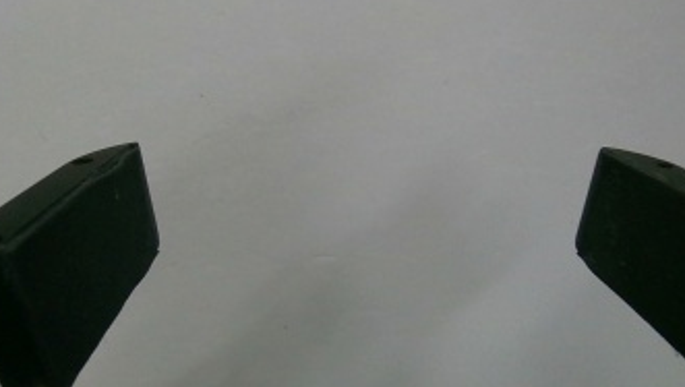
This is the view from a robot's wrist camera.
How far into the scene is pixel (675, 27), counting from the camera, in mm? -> 217 mm.
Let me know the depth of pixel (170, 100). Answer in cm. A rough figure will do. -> 19 cm.
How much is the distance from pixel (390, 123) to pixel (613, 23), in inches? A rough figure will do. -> 5 in.
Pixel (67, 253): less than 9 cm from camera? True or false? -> True.
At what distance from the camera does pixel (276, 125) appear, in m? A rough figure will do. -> 0.18 m.
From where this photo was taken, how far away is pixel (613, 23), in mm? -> 217 mm.
